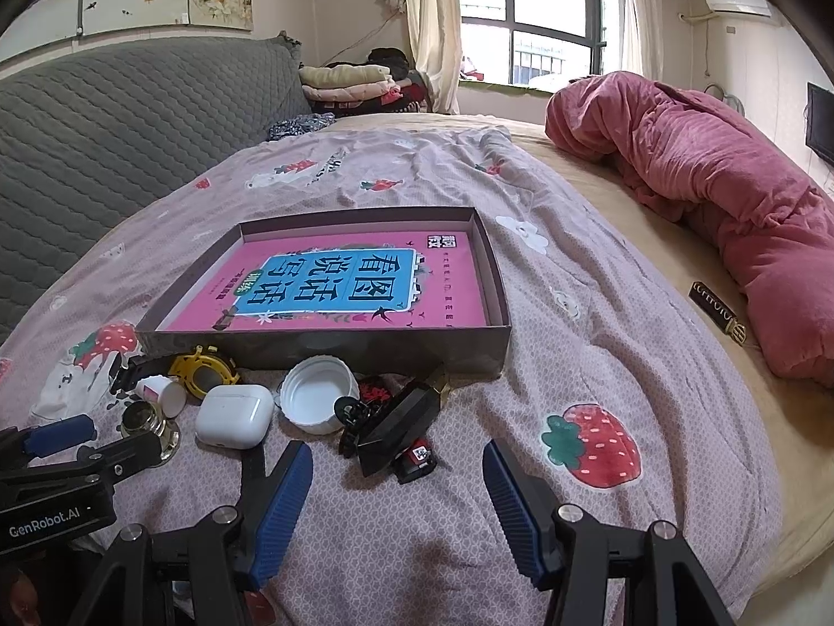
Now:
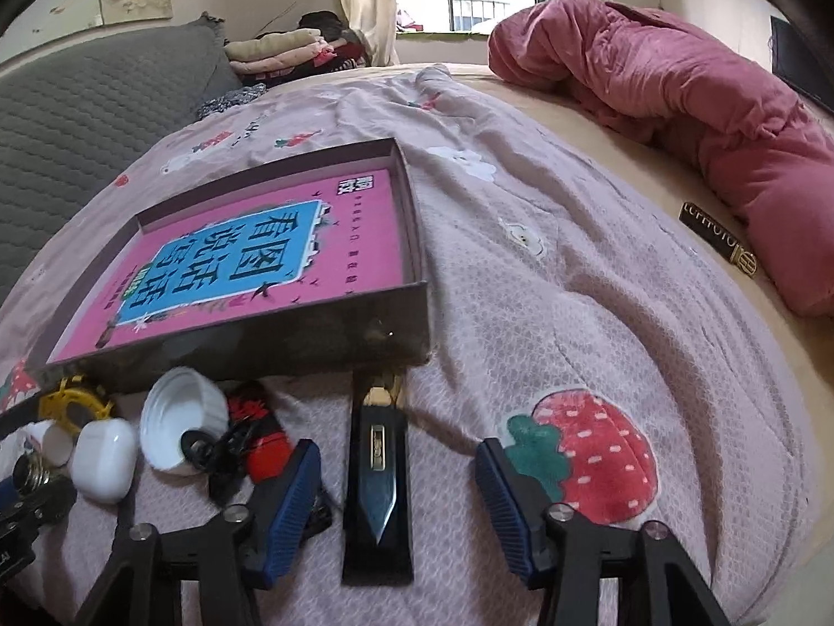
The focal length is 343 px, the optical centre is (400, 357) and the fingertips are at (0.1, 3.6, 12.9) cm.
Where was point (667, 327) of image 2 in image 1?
[657, 374]
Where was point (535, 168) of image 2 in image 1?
[578, 247]
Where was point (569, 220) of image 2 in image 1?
[599, 292]
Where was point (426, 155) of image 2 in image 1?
[496, 225]
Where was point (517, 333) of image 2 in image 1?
[557, 367]
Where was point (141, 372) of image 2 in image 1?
[265, 355]
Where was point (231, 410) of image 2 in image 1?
[361, 392]
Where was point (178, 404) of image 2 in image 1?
[313, 382]
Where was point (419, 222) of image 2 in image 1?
[503, 286]
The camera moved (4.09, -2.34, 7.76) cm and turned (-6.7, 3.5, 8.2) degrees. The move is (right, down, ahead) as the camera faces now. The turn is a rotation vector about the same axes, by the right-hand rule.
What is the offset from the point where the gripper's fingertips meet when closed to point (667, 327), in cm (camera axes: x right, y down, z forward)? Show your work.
In image 1: (657, 374)
Lens distortion: too large to triangulate
Depth by eye: about 13.8 cm
Right of the camera: about 13.9 cm
Down from the camera: about -1.6 cm
From the fingertips = (right, down, depth) - fingertips = (13.9, -1.6, 13.8) - (0.1, 3.6, 12.9) = (13.8, -5.2, 0.9) cm
If I closed now, would that point be between the fingertips? no
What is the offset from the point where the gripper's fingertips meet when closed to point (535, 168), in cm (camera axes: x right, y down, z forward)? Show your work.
In image 1: (578, 247)
Lens distortion: too large to triangulate
Depth by eye: about 25.3 cm
Right of the camera: about 12.0 cm
Down from the camera: about -16.7 cm
From the fingertips = (right, down, depth) - fingertips = (12.0, -16.7, 25.3) - (0.1, 3.6, 12.9) = (11.9, -20.3, 12.4) cm
If I closed now, would that point be between the fingertips? no
